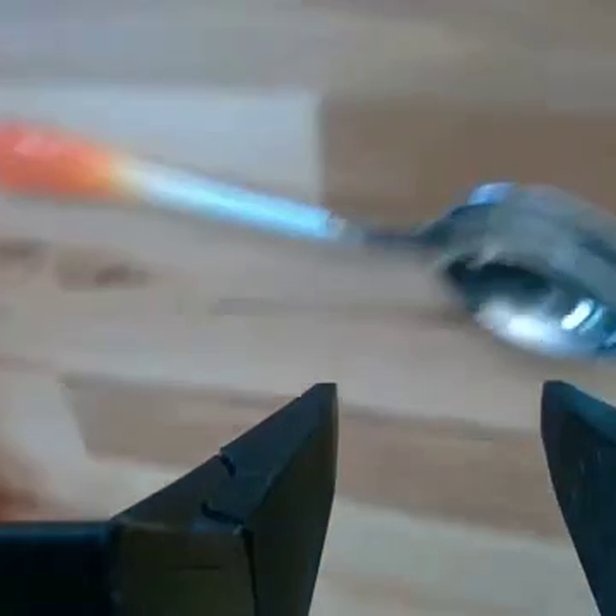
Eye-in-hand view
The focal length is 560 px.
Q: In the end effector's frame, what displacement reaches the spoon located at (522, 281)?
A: Right: 17 mm, up: 20 mm and forward: 17 mm.
